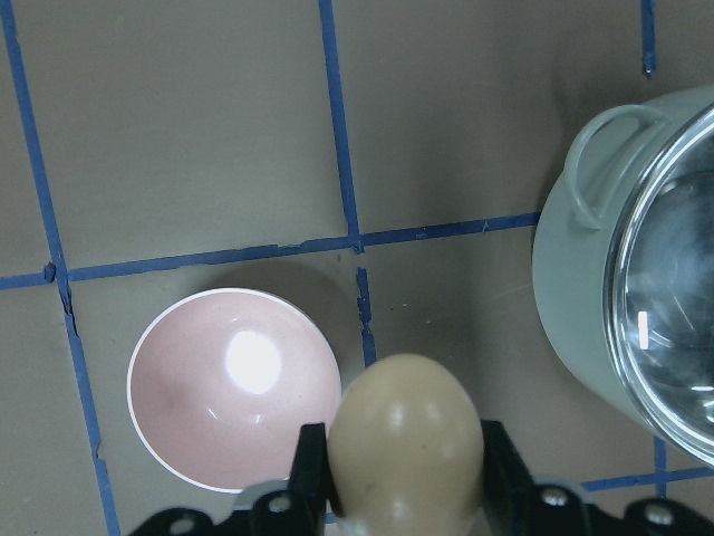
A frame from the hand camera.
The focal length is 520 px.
Measured from the camera, the spot at (144,86) is 0.393m away.
From the camera's viewpoint, the closer of the spot at (619,364) and the spot at (215,341) is the spot at (619,364).
Measured from the camera, the spot at (394,442) is 0.136m away.
When the spot at (109,91) and the spot at (422,373) are compared by distance to the camera, the closer is the spot at (422,373).
From the spot at (394,442) to the spot at (619,364) it is 0.210m.
